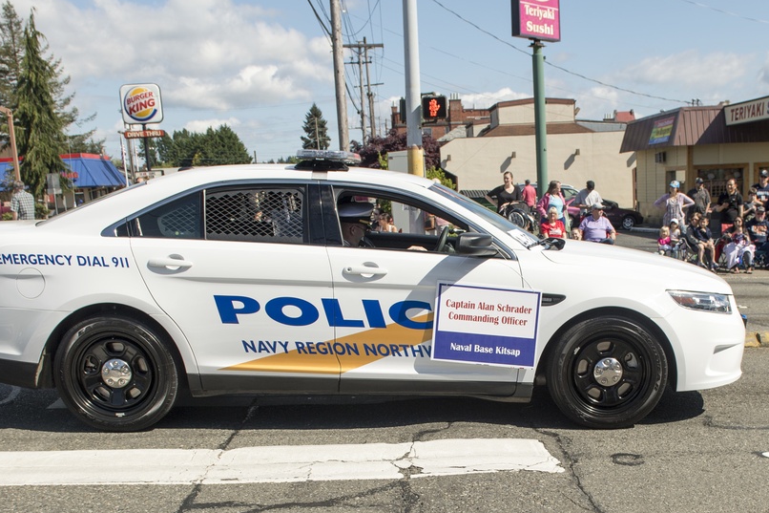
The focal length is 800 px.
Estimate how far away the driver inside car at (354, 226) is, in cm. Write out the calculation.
Edge pixels: (356, 200), (356, 247)
Actual size ≈ 31.0 cm
Apparent size = 247 − 200 = 47 px
Depth = focal length × actual size ÷ apparent size = 800 × 31.0 ÷ 47 = 527.7 cm
